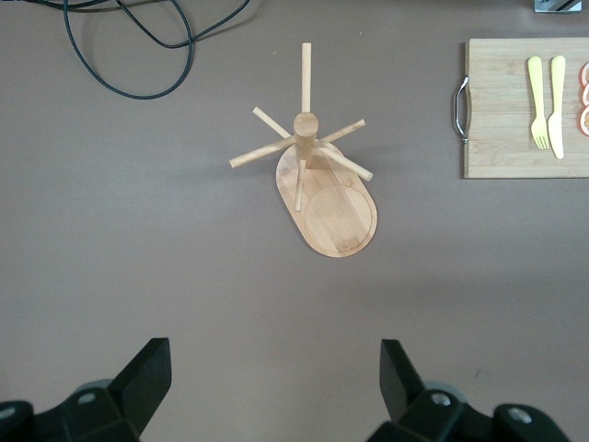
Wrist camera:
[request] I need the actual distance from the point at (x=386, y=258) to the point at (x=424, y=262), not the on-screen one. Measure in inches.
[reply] Looks like 2.7 in.
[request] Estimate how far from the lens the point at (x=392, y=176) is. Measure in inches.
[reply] Maybe 25.1 in.
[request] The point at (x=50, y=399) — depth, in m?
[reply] About 0.656 m from the camera.
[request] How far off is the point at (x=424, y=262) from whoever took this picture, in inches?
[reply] Its depth is about 25.3 in.
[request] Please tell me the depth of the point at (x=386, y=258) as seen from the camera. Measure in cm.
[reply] Somewhere near 64.3 cm.
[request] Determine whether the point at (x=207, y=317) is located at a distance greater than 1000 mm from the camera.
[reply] Nope.
